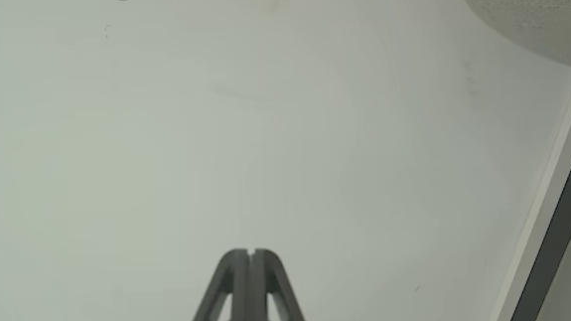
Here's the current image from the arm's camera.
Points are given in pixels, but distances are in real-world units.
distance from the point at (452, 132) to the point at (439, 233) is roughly 5 inches
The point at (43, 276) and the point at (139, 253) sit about 5 inches from each other.
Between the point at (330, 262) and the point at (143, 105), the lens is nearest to the point at (143, 105).
